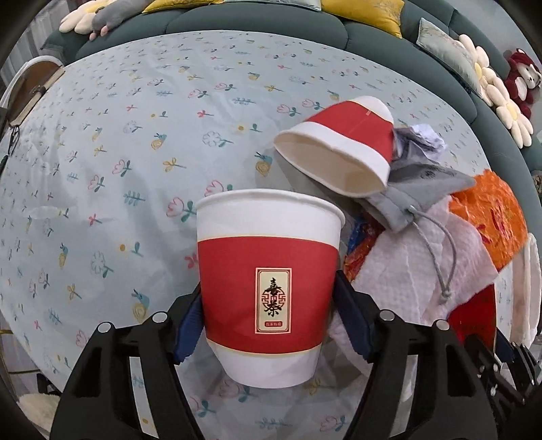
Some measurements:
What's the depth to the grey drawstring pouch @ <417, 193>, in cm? 10.5
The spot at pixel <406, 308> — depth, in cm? 8.7
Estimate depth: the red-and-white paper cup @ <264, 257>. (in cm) 8.1
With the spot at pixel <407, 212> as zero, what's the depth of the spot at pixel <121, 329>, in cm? -4.2
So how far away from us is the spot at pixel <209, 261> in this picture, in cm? 8.8
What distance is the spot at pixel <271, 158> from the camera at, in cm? 16.0
